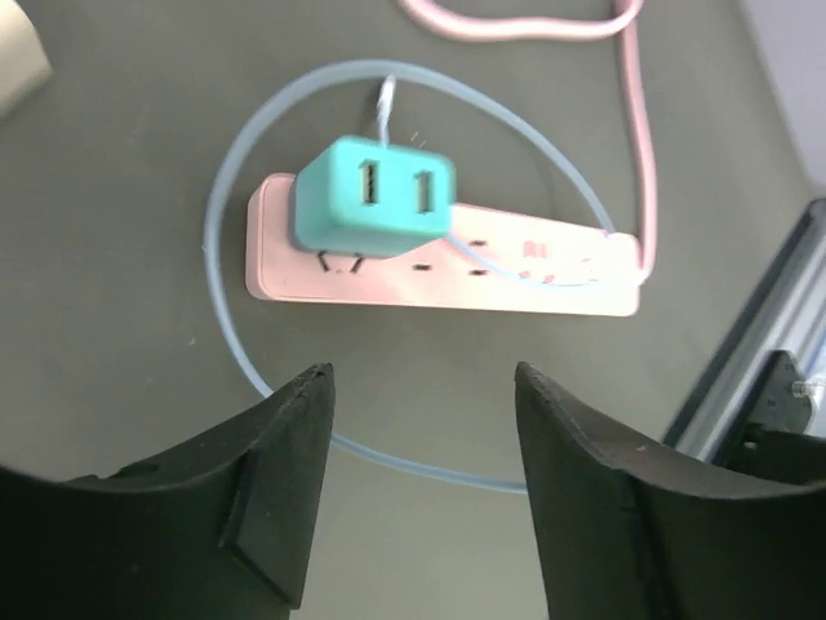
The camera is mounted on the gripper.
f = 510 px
Suppose a depth-based mist overlay is applied to the picture. Which of the pink socket strip at (546,251) or the blue plug at (371,199) would be hidden less by the mist?
the blue plug

Flicking between left and right images of a stereo camera here, which would appear to jump less: the pink socket strip at (546,251) or the blue plug at (371,199)?
the pink socket strip

Imagine arms parked at each side of the frame. Which arm, right or left, would need to stretch more to reach the pink socket strip at (546,251)?
left

Which direction, right or left, is a sideways-moving arm going if it passes over the pink socket strip at (546,251) before the blue plug at (371,199)?
left

